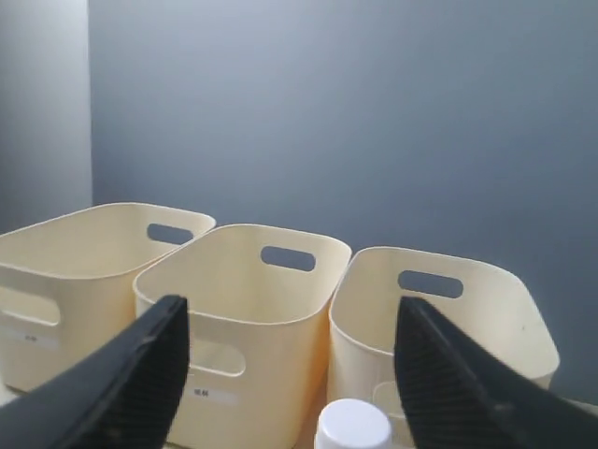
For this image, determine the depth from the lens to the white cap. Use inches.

9.7 inches

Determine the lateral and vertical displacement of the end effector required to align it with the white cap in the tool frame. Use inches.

right 1.2 inches / down 4.8 inches

